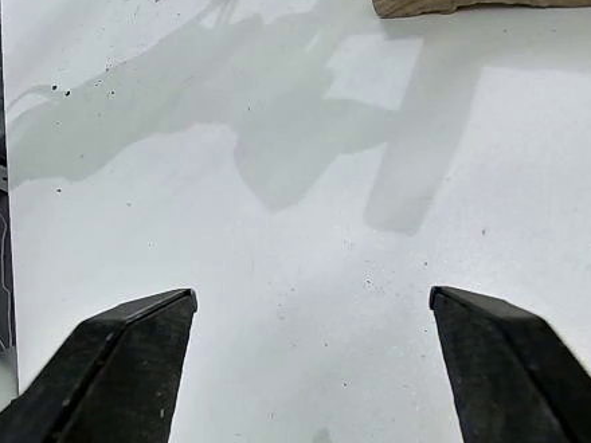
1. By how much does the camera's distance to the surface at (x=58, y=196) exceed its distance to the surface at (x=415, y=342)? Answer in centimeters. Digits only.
14.9
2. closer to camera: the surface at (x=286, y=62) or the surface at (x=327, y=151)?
surface at (x=327, y=151)
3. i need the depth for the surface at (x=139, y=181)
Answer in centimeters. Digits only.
23.1
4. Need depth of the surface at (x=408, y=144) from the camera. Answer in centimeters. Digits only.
15.2
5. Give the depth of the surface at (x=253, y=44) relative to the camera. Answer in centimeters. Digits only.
23.0
